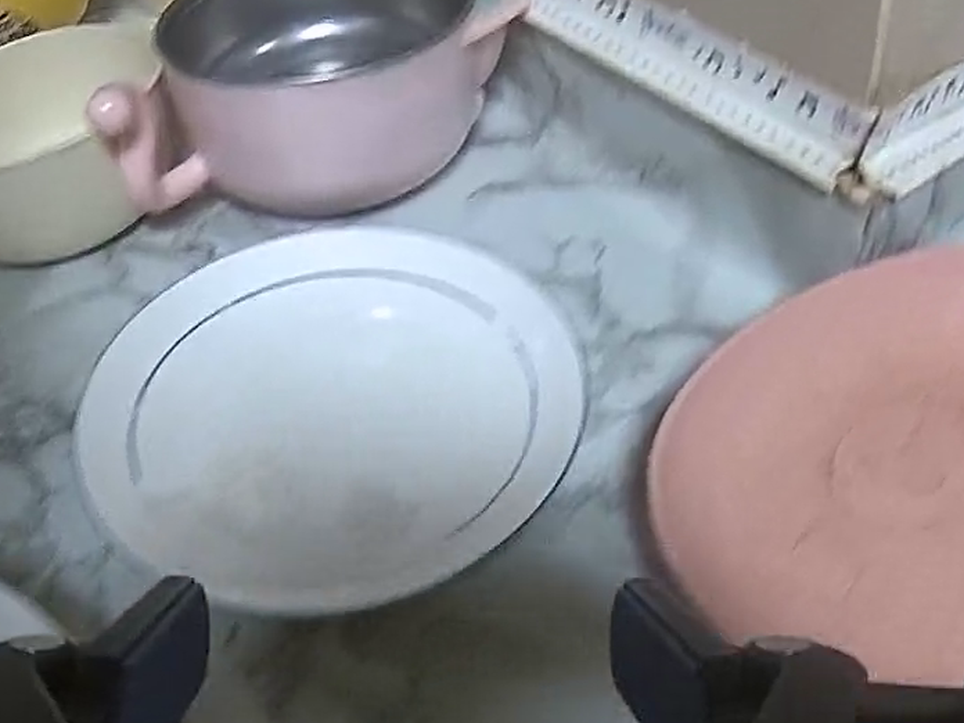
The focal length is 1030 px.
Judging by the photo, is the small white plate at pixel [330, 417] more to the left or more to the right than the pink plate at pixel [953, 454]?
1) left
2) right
1

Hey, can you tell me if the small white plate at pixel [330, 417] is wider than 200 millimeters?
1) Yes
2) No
2

